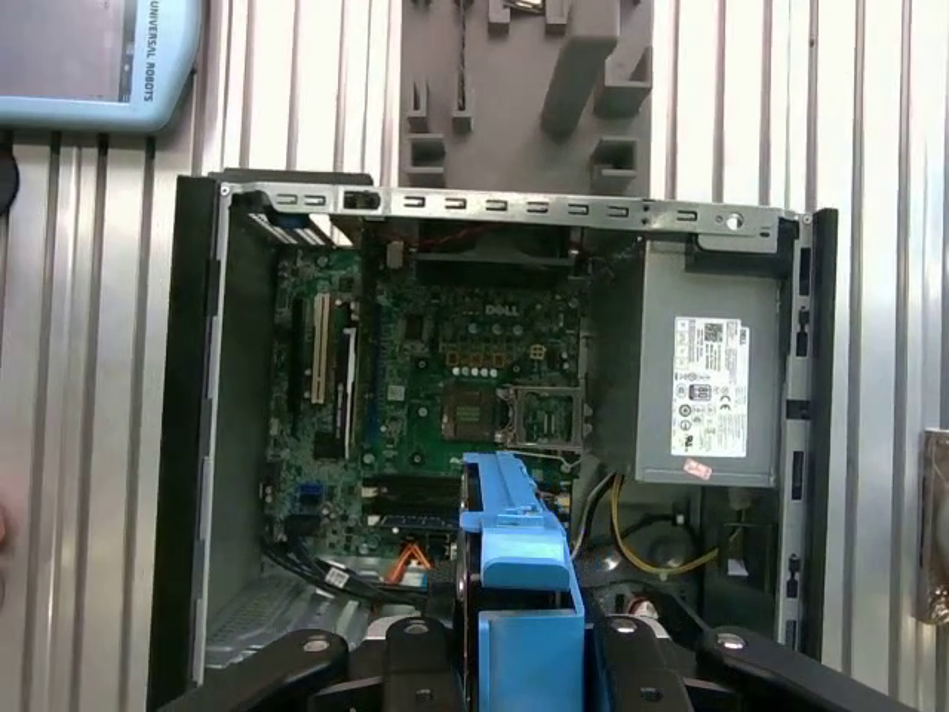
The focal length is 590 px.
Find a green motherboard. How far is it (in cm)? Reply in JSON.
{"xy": [404, 374], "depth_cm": 46.8}
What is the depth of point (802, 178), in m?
0.495
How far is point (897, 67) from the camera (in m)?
0.498
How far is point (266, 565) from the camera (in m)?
0.461
